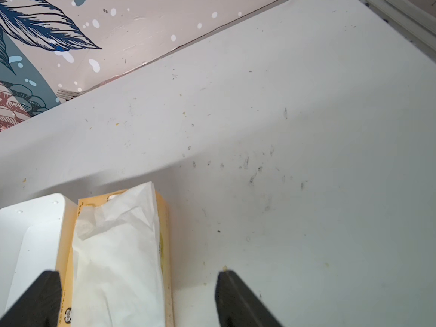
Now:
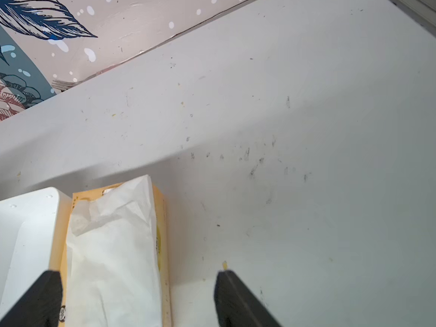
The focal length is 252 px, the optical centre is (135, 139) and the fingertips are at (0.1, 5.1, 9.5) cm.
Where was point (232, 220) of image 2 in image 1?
[232, 226]
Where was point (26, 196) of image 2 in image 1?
[33, 201]
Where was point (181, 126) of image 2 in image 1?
[183, 135]
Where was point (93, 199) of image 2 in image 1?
[98, 205]
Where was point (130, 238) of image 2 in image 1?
[134, 242]
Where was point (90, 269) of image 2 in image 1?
[95, 272]
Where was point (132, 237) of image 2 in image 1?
[136, 241]
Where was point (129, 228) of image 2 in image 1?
[133, 233]
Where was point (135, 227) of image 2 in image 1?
[139, 232]
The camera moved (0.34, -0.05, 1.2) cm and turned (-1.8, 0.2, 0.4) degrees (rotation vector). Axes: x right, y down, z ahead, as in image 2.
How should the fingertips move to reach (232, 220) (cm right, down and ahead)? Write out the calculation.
Match in image 1: (232, 226)
Lens distortion: small
Corrected for the turn = (232, 226) rotated by (1.8, -0.2, -0.4) degrees = (231, 216)
Disparity in y = 216 − 220 = -4 px, too small to triangulate
Depth by eye ≈ 24.4 cm
Right of the camera ≈ 9.4 cm
Down from the camera ≈ 7.3 cm
Offset = (right, down, depth) − fingertips = (9.4, 7.3, 24.4) − (0.1, 5.1, 9.5) = (9.3, 2.2, 14.9) cm
Between the fingers? no
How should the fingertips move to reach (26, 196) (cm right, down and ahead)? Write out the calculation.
Match in image 1: (33, 201)
Lens distortion: small
Corrected for the turn = (33, 201) rotated by (1.8, -0.2, -0.4) degrees = (33, 193)
Disparity in x = 33 − 26 = 7 px, too small to triangulate
Depth by eye ≈ 31.8 cm
Right of the camera ≈ -13.7 cm
Down from the camera ≈ 6.7 cm
Offset = (right, down, depth) − fingertips = (-13.7, 6.7, 31.8) − (0.1, 5.1, 9.5) = (-13.8, 1.6, 22.3) cm
Between the fingers? no
